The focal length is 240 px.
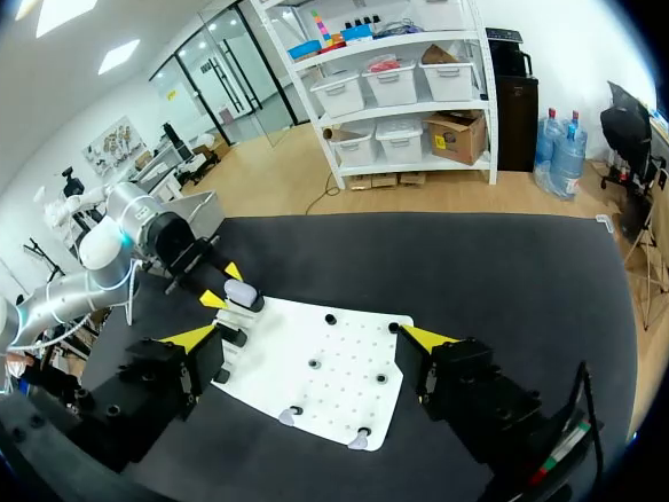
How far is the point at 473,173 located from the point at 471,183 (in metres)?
0.129

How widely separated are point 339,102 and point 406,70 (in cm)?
46.4

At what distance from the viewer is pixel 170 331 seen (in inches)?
14.79

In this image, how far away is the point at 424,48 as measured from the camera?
1.127 m

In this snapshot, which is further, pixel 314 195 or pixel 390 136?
pixel 314 195

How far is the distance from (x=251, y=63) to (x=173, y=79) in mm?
1780

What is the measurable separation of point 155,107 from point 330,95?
14.216 feet

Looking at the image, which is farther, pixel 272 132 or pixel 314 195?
pixel 272 132

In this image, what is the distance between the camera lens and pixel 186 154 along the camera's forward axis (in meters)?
3.307

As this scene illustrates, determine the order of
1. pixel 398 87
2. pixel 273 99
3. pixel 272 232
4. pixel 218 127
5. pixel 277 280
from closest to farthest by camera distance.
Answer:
pixel 277 280 < pixel 272 232 < pixel 398 87 < pixel 273 99 < pixel 218 127

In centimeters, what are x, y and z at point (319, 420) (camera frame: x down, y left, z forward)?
(18.4, 1.3, 21.6)

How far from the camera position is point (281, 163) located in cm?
259.9

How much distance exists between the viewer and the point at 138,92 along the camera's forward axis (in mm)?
2657

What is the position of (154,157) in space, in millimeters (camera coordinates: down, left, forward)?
(-1759, 3371, 3382)

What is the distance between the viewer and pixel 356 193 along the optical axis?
5.789 ft

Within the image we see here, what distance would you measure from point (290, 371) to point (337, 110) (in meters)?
1.472

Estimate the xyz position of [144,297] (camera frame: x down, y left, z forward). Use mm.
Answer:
(127, 490, 482)

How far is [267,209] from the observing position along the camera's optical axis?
2.022 metres

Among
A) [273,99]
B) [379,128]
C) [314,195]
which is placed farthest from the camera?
[273,99]

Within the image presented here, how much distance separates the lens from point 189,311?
1.304 ft

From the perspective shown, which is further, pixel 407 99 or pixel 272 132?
pixel 272 132

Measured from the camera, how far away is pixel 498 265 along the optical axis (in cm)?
27.0

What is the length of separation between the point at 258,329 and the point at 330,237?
0.620ft
